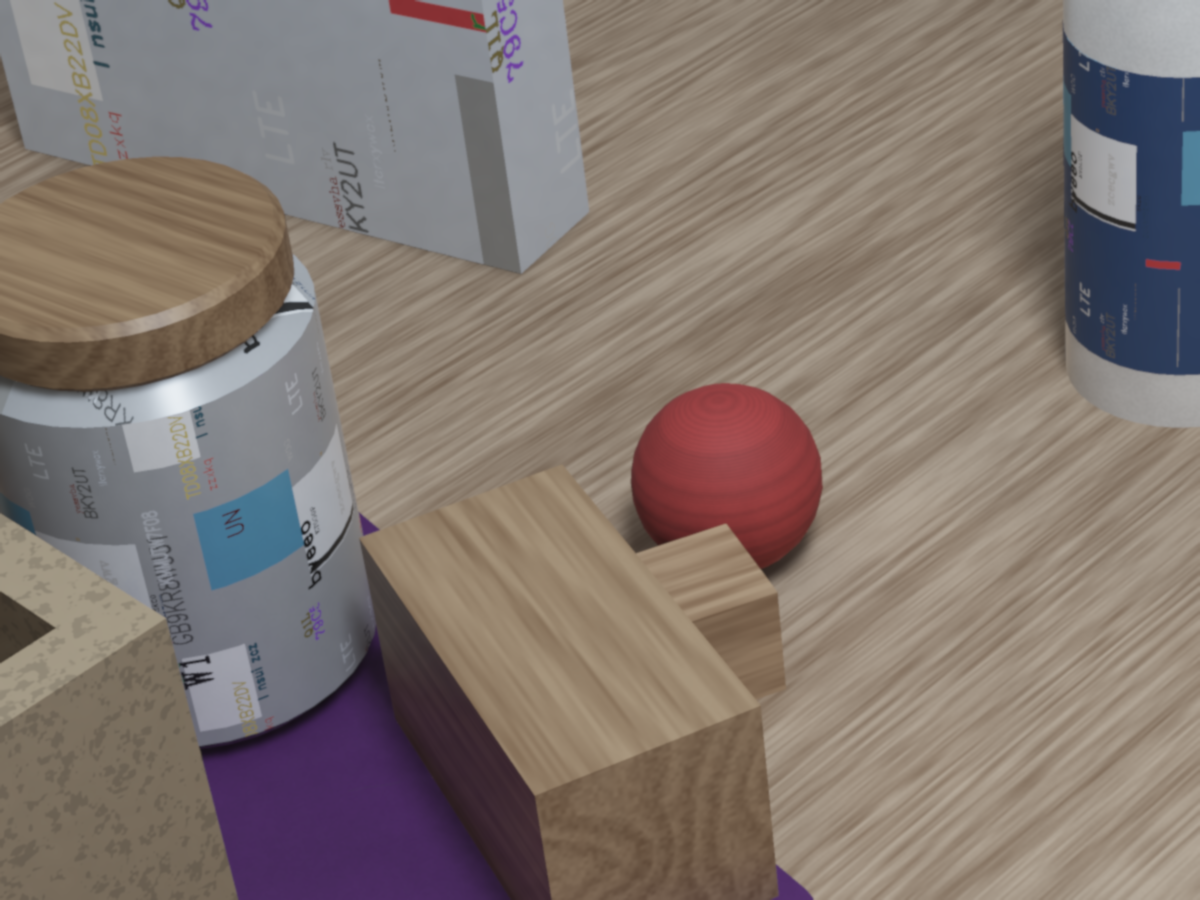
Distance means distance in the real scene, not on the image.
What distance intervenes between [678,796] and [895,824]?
0.06m

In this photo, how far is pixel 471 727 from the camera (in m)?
0.52

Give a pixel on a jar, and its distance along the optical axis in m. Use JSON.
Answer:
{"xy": [185, 427], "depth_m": 0.537}

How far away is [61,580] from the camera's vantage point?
0.44 metres

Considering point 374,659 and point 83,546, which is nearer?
point 83,546

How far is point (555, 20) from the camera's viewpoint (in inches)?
28.15

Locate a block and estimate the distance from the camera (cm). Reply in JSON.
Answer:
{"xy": [570, 702], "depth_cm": 51.4}

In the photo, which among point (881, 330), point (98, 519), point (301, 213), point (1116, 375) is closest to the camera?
point (98, 519)

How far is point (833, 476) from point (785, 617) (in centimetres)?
5.2

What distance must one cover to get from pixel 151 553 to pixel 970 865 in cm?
17.4

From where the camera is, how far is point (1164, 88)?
595 millimetres

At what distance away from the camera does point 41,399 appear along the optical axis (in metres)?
0.54

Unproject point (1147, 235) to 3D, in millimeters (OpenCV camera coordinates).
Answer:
(123, -48, 618)

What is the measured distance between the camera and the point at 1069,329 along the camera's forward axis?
657 millimetres

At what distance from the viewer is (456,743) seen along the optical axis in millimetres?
542

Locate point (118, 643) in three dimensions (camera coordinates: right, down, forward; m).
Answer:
(-0.075, 0.030, 0.429)

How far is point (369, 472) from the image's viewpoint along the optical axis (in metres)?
0.67

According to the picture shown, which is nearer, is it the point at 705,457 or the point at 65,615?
the point at 65,615

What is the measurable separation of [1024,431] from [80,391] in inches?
9.19
